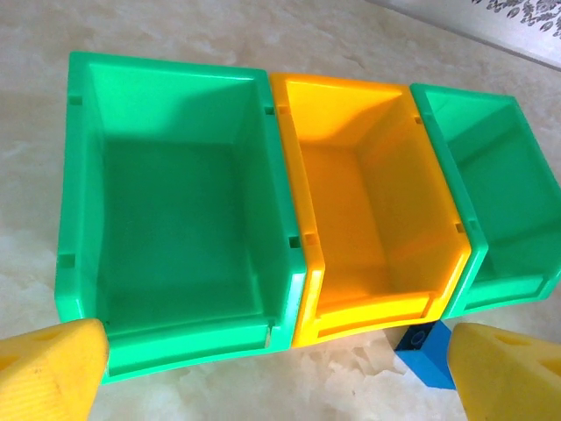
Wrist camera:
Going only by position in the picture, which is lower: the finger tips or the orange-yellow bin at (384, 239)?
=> The finger tips are lower in the picture.
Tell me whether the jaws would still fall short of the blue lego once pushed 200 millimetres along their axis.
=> No
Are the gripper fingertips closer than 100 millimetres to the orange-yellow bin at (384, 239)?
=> No
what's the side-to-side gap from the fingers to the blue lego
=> I need to move sideways to line up with the blue lego, and the move is 104 millimetres to the right.
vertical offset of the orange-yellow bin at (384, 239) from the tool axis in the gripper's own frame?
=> The TCP, moving up or down in the gripper frame to center on the orange-yellow bin at (384, 239), needs to go 80 millimetres down.
